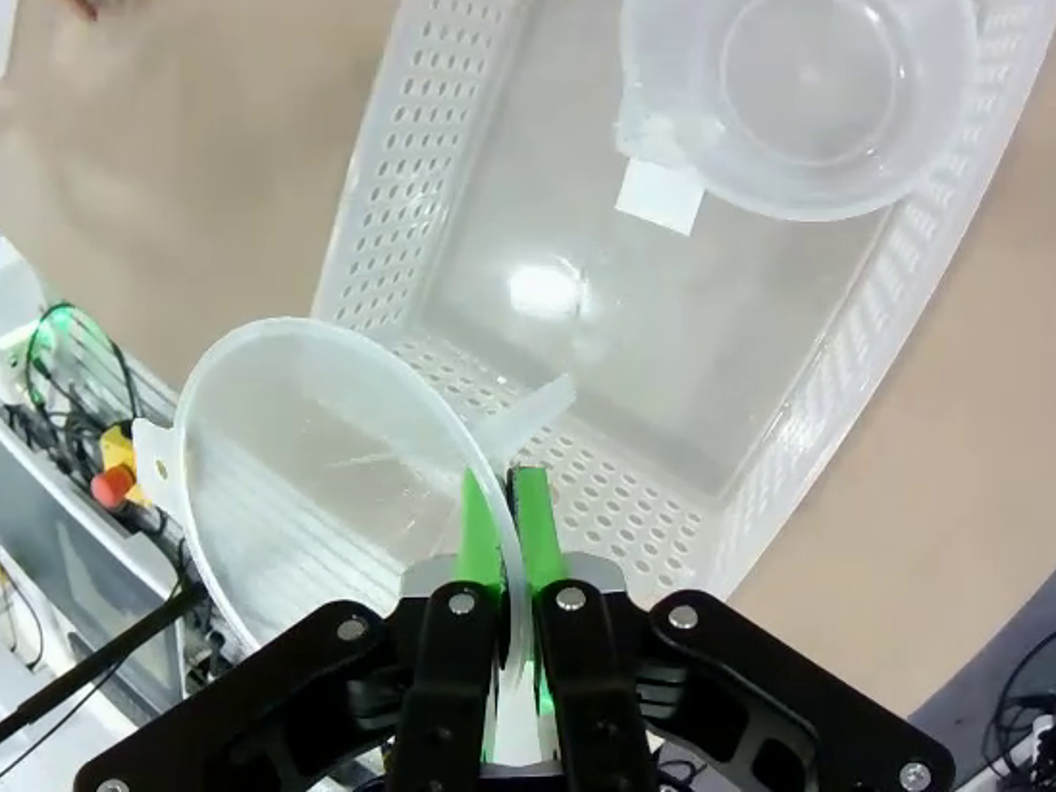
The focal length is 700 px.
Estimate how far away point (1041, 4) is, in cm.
15.5
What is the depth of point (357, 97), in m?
0.355
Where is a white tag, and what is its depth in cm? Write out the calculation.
Location: (661, 195)
Endpoints: (623, 183), (697, 205)
Apparent size = √((697 − 623)² + (205 − 183)²) = 77 px
Actual size ≈ 3.4 cm
Distance = focal length × actual size / apparent size = 700 × 3.4 / 77 = 30.9 cm
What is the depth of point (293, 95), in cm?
37.3
